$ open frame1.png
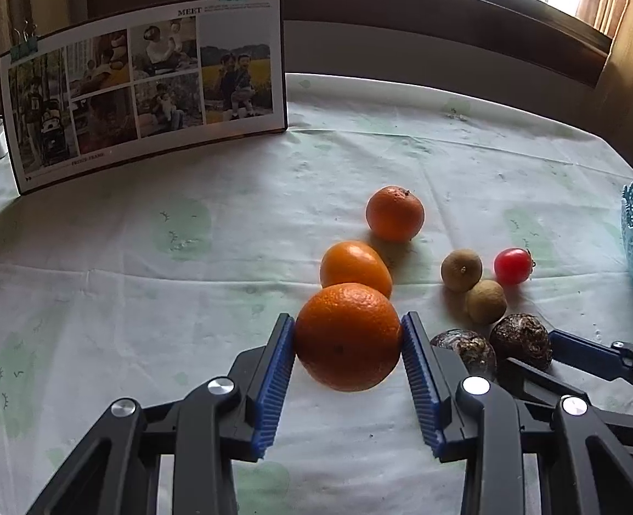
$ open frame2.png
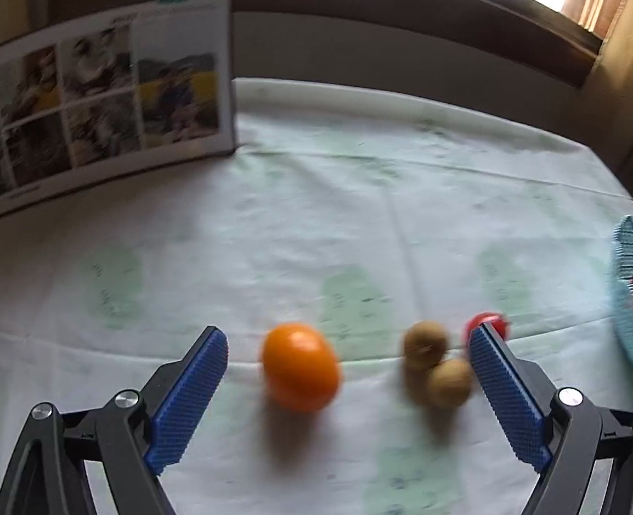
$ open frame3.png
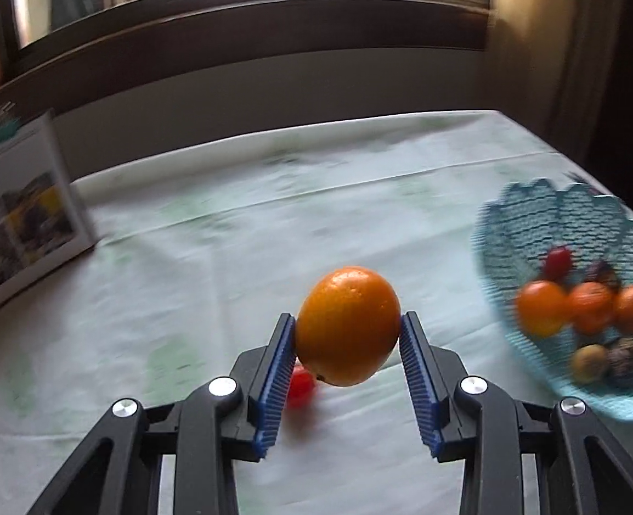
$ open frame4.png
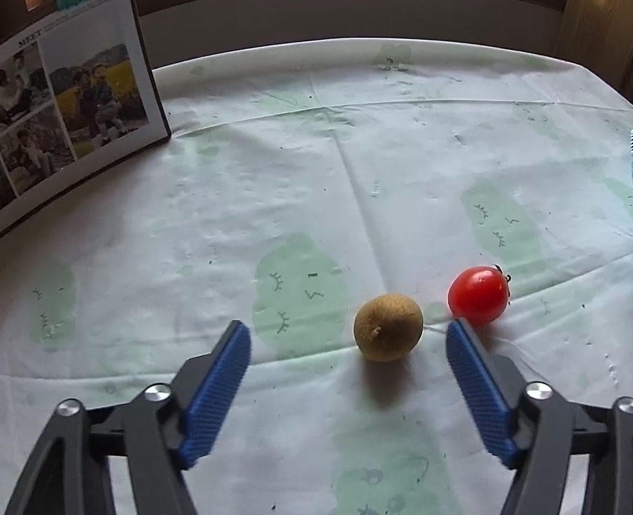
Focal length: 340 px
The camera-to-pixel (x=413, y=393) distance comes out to 12.4cm.
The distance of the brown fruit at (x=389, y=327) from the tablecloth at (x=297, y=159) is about 13.3cm.
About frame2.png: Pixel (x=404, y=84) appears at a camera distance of 60.7cm.
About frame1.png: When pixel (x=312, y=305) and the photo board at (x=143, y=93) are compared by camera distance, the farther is the photo board at (x=143, y=93).
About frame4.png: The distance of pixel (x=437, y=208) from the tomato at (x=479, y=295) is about 7.0cm.
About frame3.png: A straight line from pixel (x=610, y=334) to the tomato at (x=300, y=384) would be 23.0cm long.
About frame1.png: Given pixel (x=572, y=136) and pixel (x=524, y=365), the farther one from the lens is pixel (x=572, y=136).
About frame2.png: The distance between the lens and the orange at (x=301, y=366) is 14.2cm.
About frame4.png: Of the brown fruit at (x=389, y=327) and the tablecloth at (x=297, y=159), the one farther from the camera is the tablecloth.
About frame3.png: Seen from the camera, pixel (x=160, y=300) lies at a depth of 23.8cm.
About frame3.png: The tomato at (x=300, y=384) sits 17.1cm from the camera.
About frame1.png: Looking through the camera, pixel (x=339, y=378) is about 11.2cm away.
